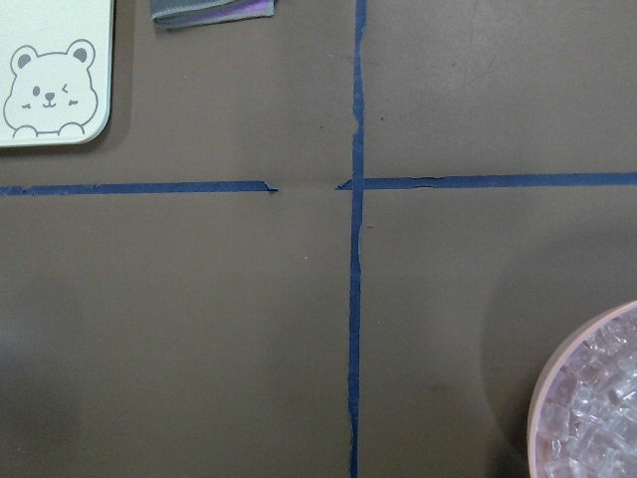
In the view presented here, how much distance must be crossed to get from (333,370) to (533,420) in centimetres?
17.0

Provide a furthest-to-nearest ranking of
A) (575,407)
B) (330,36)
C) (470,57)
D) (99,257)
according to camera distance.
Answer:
(99,257) > (330,36) > (470,57) > (575,407)

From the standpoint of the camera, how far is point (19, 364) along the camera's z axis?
465 mm

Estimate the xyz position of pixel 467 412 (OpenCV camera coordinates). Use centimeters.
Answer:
(12.1, 14.4, 37.7)

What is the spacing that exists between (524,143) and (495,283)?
0.386 feet

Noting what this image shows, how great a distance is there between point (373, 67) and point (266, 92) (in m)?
0.101

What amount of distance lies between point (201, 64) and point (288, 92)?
9.3 centimetres

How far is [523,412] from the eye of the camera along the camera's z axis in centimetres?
36.8

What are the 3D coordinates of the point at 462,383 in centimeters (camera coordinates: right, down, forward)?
(11.8, 12.1, 37.9)

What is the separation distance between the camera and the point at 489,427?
1.223 ft

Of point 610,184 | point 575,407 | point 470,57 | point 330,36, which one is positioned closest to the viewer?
point 575,407

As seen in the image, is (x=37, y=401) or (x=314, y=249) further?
(x=37, y=401)

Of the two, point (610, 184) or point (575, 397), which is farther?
point (610, 184)

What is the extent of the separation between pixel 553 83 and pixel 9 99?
53.1 centimetres

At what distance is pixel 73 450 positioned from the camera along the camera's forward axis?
0.447m

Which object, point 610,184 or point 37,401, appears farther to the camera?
point 37,401

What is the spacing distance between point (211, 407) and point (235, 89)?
29.7 cm

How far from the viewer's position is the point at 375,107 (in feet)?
1.336

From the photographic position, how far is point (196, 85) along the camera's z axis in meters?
0.443

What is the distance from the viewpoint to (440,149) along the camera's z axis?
15.50 inches

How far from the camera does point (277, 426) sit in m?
0.408

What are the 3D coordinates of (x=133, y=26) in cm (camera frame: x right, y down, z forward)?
(-18.7, -21.2, 46.2)

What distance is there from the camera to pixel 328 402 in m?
0.400
